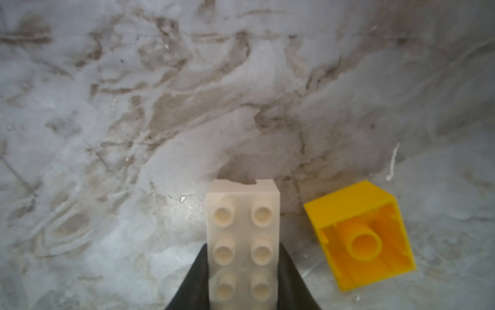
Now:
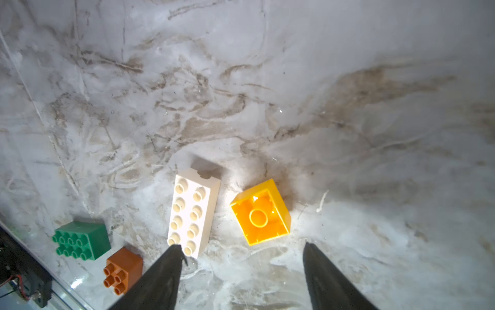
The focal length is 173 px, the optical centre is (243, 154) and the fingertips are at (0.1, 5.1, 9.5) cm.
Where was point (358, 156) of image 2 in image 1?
[433, 80]
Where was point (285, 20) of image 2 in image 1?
out of view
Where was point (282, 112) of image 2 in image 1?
[311, 44]
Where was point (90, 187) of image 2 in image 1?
[2, 271]
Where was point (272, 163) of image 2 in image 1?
[309, 129]
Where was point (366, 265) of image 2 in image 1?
[466, 231]
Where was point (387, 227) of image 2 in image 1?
[486, 168]
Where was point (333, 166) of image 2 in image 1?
[400, 105]
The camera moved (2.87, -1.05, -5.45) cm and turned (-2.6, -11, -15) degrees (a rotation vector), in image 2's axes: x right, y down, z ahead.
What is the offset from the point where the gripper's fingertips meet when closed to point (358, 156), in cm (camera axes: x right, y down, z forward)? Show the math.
Same point in image 1: (433, 80)
Lens distortion: small
Without the rotation = (433, 80) rotated by (2.6, 11, 15) degrees = (553, 121)
Parallax in x = 553 - 358 = 195 px
Pixels from centre = 553 - 243 = 310 px
Depth = (focal length × move right - pixels from centre × move ahead) / parallax = (173 × 2.87 - 310 × (-5.45)) / 195 = (496.51 - (-1689.5)) / 195 = 2186.01 / 195 = 11.2 cm
Right of the camera = (x - centre x) × depth / focal length = (358 - 243) × 11.2 / 173 = 7.4 cm
Down from the camera = (y - centre y) × depth / focal length = (156 - 154) × 11.2 / 173 = 0.1 cm
From the fingertips = (right, down, depth) - fingertips = (7.4, 0.1, 11.2) - (0.1, 5.1, 9.5) = (7.3, -5.0, 1.7) cm
Between the fingers? no
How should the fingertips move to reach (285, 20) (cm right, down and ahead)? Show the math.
Same point in image 1: out of view, so can't triangulate
Depth by eye ≈ 11.2 cm
Right of the camera ≈ 2.7 cm
Down from the camera ≈ -8.1 cm
From the fingertips = (right, down, depth) - fingertips = (2.7, -8.1, 11.2) - (0.1, 5.1, 9.5) = (2.6, -13.2, 1.7) cm
Between the fingers? no
